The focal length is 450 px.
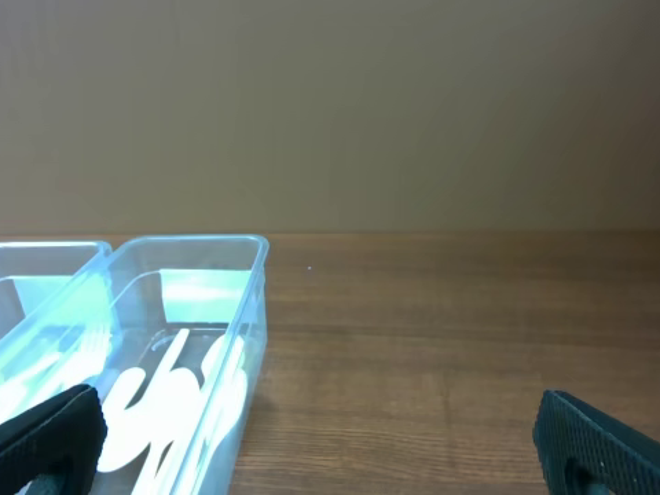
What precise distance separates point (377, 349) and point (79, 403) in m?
0.329

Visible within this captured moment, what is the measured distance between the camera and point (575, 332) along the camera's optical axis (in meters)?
0.412

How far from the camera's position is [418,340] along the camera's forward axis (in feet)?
1.333

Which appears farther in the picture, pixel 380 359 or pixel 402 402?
pixel 380 359

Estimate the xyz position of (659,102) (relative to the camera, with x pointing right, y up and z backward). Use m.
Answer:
(0.395, 0.174, -0.540)

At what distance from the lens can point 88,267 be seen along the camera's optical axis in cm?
35.5

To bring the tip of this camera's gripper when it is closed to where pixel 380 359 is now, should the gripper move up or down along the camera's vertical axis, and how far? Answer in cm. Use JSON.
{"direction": "down", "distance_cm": 6.2}

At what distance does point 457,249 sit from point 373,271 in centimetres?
12.2

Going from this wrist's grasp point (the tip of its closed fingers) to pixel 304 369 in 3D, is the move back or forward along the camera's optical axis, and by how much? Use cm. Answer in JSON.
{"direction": "forward", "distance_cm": 28.0}

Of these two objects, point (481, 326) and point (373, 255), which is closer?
point (481, 326)

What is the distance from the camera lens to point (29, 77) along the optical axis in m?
0.560

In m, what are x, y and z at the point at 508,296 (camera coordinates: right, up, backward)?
(0.186, -0.051, -0.470)

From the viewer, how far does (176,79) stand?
55.2cm

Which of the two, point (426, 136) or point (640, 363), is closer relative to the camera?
point (640, 363)

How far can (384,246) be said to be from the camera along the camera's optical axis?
58.4 centimetres

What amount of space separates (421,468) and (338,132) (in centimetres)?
41.1

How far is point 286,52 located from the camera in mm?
532

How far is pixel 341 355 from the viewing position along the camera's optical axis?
1.282 feet

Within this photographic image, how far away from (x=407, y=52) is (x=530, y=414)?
0.407 metres

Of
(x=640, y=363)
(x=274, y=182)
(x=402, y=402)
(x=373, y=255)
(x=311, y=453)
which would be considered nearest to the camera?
(x=311, y=453)

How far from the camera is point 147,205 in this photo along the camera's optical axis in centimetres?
63.7

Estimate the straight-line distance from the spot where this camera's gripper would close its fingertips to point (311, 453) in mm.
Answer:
230

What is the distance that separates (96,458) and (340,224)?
55.1 cm

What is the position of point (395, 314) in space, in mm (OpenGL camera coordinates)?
(65, -66, -446)

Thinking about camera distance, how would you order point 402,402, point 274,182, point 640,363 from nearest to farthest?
point 402,402
point 640,363
point 274,182

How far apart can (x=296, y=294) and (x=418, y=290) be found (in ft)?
0.432

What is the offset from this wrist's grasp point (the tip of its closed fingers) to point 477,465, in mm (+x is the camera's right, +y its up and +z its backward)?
(98, -106, -194)
